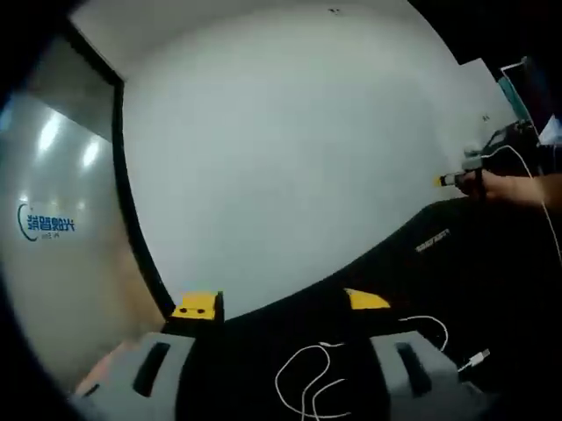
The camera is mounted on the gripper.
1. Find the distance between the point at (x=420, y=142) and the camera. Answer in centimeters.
~72.7 cm.
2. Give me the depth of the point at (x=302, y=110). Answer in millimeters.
~695 mm.
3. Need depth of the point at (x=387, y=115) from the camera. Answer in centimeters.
~72.4 cm.
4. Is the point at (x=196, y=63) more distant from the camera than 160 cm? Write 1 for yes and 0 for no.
0
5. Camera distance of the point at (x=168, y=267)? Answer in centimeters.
~60.6 cm.
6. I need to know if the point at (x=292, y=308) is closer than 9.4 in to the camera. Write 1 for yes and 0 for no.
0
